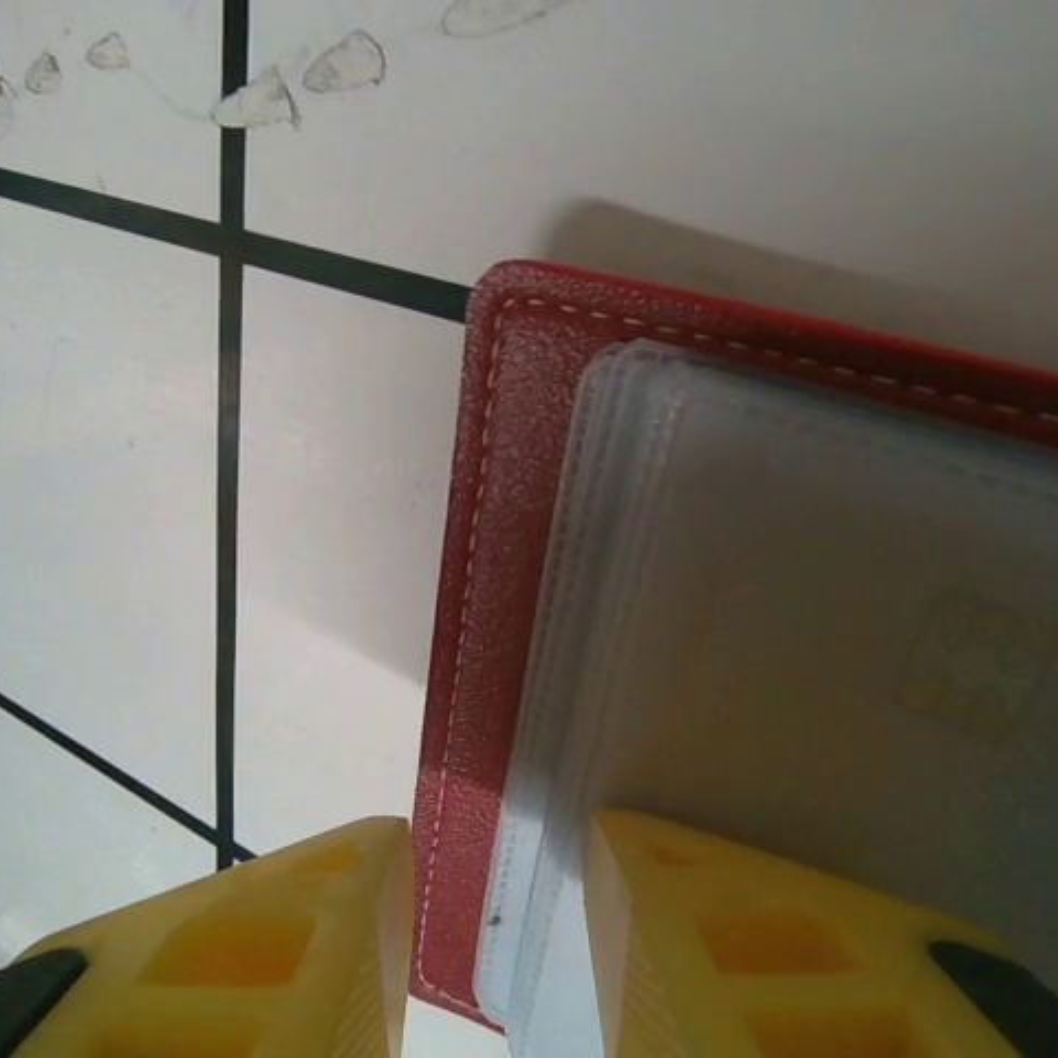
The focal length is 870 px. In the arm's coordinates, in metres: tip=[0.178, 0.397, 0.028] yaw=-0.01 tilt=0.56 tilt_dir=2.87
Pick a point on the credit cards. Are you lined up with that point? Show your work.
Credit cards: pixel (880, 686)
Going straight down, the gripper lands at: (528, 827)
Gap right in the picture ~ 0.035 m
Gap up in the picture ~ 0.027 m
Picture right, in the arm's axes = (cos(yaw), sin(yaw)) = (cos(-0.01), sin(-0.01)) = (1.000, -0.010)
Picture up, in the arm's axes = (-sin(yaw), cos(yaw)) = (0.010, 1.000)
Move = gap right * picture right + gap up * picture up = 0.035 * (1.000, -0.010) + 0.027 * (0.010, 1.000) = (0.035, 0.027) m
New position = tip + move = (0.178, 0.397) + (0.035, 0.027) = (0.213, 0.424) m
Distance to move = sqrt(0.035**2 + 0.027**2) = 0.044 m
Lined up (within 0.02 m)? 0.044 >= 0.02, so no
